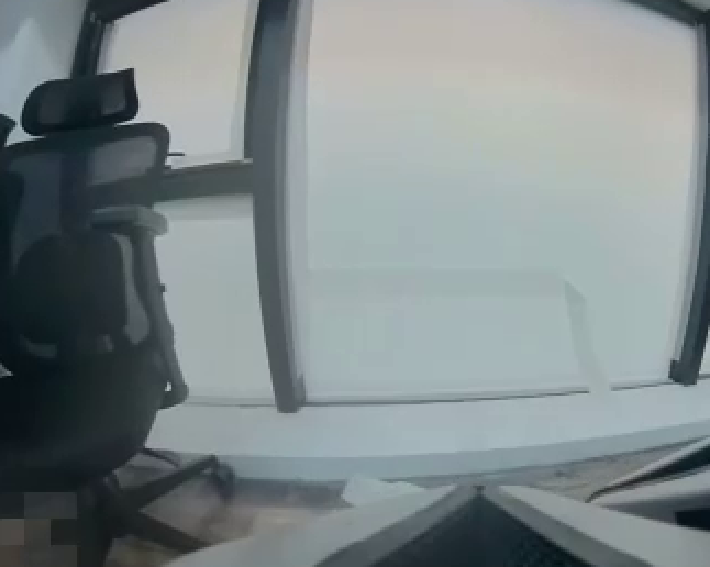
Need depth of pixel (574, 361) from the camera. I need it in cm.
Pixel (574, 361) sits about 107.2 centimeters away.
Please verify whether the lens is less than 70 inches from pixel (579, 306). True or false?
true
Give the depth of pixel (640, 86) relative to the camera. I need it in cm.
Estimated at 87.0 centimeters.
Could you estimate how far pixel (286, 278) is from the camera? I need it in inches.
Depth: 46.3 inches.
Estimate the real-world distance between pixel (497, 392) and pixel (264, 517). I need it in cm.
Roughly 89.0 centimeters in a straight line.
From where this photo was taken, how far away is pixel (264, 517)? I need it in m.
0.796 meters, roughly.
